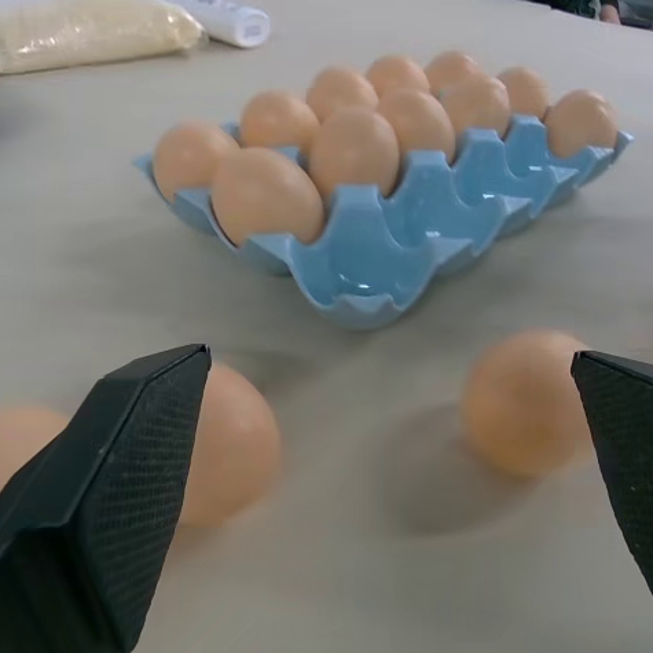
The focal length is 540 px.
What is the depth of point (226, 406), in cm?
12.3
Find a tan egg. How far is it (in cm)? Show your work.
Location: (187, 154)
Endpoints: (162, 193), (213, 124)
Span in pixels = sqrt((213 - 162)^2 + (193 - 124)^2) = 86 px
Real span ≈ 3.4 cm
Distance = focal length * real span / span in pixels = 540 * 3.4 / 86 = 21.3 cm
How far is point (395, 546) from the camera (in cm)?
13.6
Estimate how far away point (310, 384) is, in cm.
17.9
